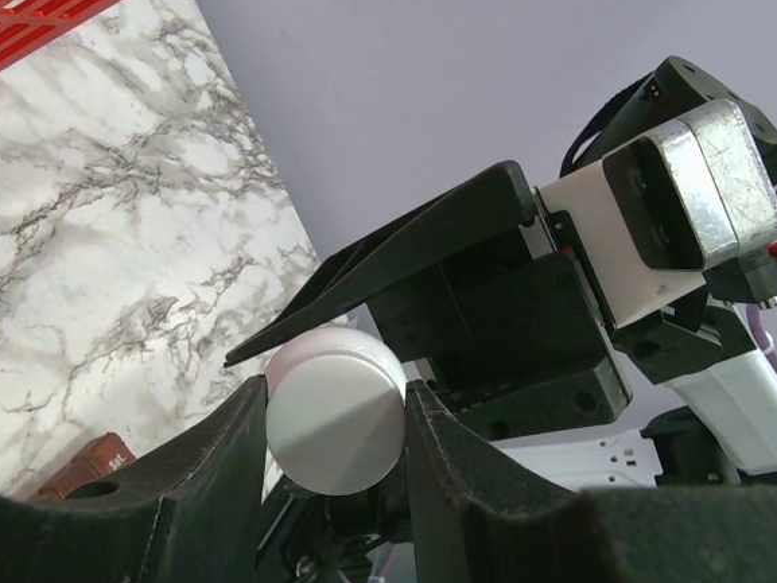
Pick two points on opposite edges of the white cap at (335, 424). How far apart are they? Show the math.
True size ≈ 4.8 cm
Edges: (335, 326), (335, 494)
Apparent size = 494 - 326 = 168 px
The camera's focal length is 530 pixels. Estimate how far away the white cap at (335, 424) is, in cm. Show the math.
Distance from the camera = focal length × true size / apparent size = 530 × 4.8 / 168 = 15.1 cm
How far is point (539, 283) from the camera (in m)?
0.19
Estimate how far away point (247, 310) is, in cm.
57.4
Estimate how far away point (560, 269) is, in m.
0.18
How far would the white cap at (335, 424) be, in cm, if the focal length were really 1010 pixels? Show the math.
Distance from the camera = focal length × true size / apparent size = 1010 × 4.8 / 168 = 28.9 cm
